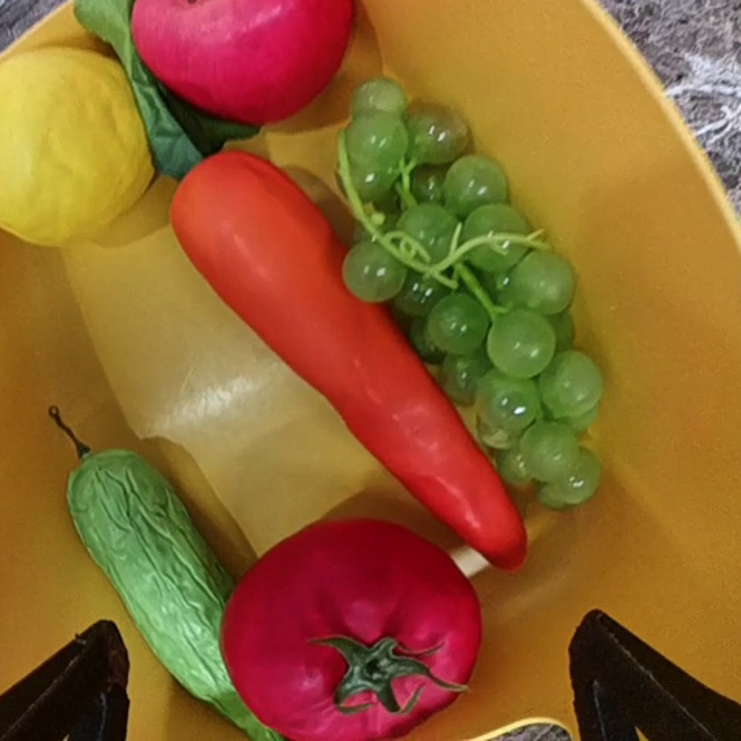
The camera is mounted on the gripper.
To slide the yellow lemon toward the centre of the photo, which side of it should I push, right or left? Answer: Left.
If I put my fingers on the left side of the green leaf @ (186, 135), from the camera's view, are they between the green leaf and the yellow lemon? Answer: Yes.
If you kept only the pixel columns with index above width / 2, would the red apple still be visible? Answer: No.
For 'the gripper does not have the green leaf on its ___ side' to be accurate in the camera view, which word goes in the blank, left or right? Answer: Right.
